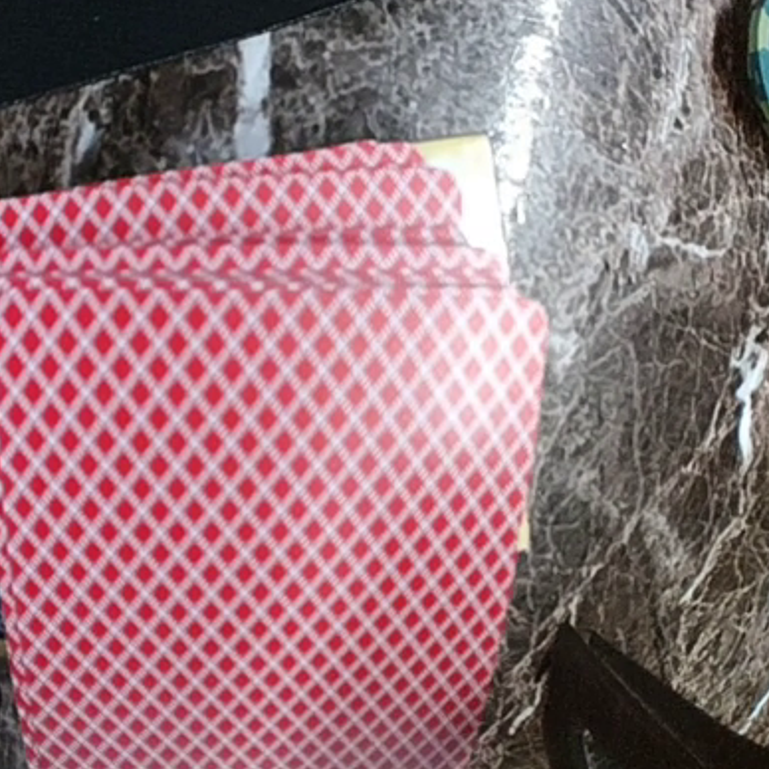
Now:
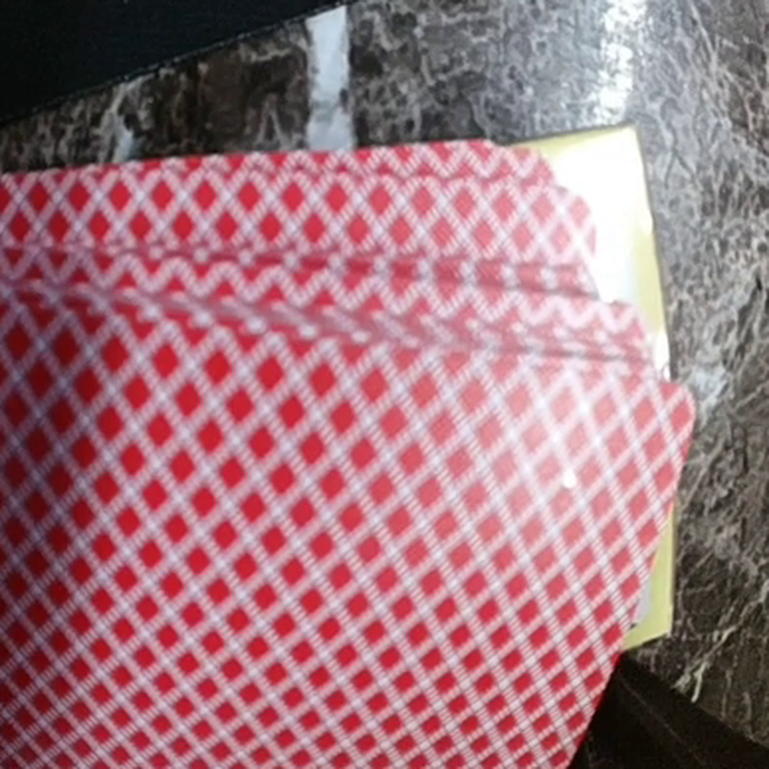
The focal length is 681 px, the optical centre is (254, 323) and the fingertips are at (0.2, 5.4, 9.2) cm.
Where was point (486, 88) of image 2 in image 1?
[378, 101]
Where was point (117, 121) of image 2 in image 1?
[82, 116]
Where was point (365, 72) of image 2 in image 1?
[282, 85]
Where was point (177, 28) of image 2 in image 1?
[136, 43]
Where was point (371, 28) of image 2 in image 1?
[289, 51]
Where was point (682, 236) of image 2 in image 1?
[538, 224]
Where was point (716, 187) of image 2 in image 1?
[569, 186]
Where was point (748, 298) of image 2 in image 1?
[597, 277]
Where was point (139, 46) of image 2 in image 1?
[105, 56]
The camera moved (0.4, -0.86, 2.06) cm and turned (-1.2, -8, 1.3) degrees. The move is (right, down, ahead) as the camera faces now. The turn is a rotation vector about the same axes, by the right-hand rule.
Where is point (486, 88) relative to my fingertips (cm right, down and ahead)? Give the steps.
In image 1: (378, 101)
Lens distortion: too large to triangulate
Depth by eye ≈ 8.0 cm
Right of the camera ≈ 3.0 cm
Down from the camera ≈ -3.0 cm
From the fingertips = (right, down, depth) - fingertips = (3.0, -3.0, 8.0) - (0.2, 5.4, 9.2) = (2.8, -8.4, -1.2) cm
Would the fingertips close on that exact spot? no
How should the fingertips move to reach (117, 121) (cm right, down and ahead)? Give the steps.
In image 1: (82, 116)
Lens distortion: too large to triangulate
Depth by eye ≈ 8.3 cm
Right of the camera ≈ -1.7 cm
Down from the camera ≈ -2.6 cm
From the fingertips = (right, down, depth) - fingertips = (-1.7, -2.6, 8.3) - (0.2, 5.4, 9.2) = (-1.9, -8.0, -0.9) cm
Would the fingertips close on that exact spot? no
